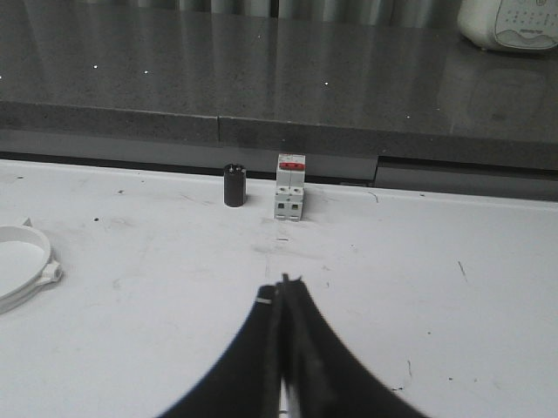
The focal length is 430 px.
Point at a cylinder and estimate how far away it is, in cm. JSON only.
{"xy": [233, 171], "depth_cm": 54.8}
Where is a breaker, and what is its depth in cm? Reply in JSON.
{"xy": [291, 165], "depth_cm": 53.1}
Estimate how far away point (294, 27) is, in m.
1.004
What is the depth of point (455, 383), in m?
0.376
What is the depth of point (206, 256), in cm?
49.4
